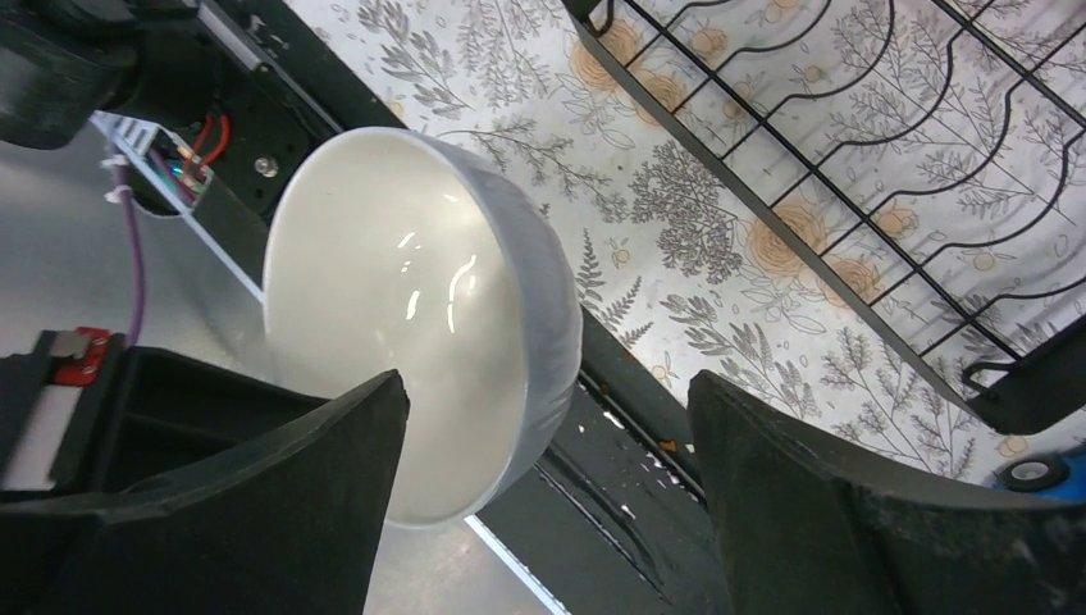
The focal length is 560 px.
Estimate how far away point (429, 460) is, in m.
0.189
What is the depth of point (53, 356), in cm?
13.7
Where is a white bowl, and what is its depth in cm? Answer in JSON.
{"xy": [420, 278], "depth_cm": 20.7}
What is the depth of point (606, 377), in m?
0.348
